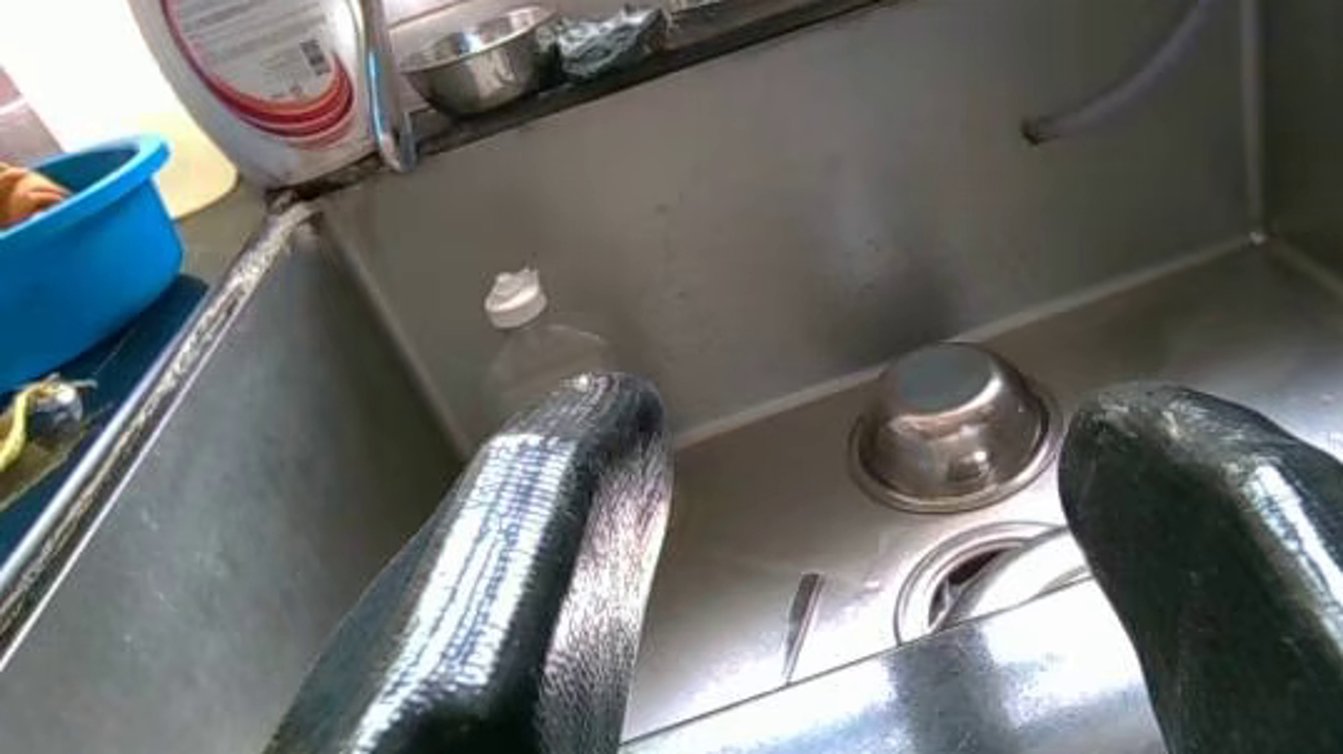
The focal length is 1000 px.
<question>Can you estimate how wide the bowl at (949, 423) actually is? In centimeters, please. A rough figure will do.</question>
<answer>11cm</answer>
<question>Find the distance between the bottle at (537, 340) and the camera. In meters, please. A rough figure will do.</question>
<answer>0.50m</answer>
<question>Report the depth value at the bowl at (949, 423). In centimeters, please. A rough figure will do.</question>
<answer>53cm</answer>
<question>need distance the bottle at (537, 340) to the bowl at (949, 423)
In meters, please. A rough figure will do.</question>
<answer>0.22m</answer>
